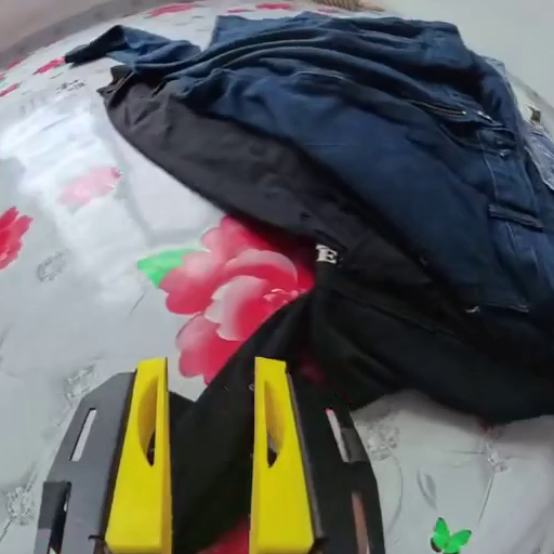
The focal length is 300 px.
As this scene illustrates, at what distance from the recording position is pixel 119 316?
269mm

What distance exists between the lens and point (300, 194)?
329 millimetres

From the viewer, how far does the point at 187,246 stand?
12.65 inches

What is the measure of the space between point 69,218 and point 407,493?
485 mm

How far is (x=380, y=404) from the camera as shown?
0.810ft

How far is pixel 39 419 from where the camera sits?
0.201m

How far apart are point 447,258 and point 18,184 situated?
0.596 metres

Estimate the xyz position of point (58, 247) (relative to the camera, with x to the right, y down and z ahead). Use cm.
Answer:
(-26.0, -5.3, 31.4)

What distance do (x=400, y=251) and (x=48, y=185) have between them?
1.577 feet

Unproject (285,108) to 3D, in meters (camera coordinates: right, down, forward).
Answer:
(0.018, -0.191, 0.334)

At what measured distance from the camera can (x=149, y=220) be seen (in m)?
0.341

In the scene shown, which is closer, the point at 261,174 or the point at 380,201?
the point at 380,201

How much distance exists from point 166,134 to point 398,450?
459 millimetres

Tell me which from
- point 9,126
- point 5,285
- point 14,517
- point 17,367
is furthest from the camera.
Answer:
point 9,126

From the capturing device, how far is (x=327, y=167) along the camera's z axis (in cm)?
30.2

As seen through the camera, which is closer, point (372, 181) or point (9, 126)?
point (372, 181)

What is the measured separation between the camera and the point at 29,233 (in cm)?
32.8

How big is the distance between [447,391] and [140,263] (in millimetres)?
326

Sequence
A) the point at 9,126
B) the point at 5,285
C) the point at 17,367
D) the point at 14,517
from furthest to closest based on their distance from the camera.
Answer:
1. the point at 9,126
2. the point at 5,285
3. the point at 17,367
4. the point at 14,517

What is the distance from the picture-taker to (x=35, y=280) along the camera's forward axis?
286 millimetres

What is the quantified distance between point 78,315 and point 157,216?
0.485 ft

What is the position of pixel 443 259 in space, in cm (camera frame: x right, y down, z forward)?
(14.2, -2.2, 25.2)

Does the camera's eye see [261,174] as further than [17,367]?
Yes
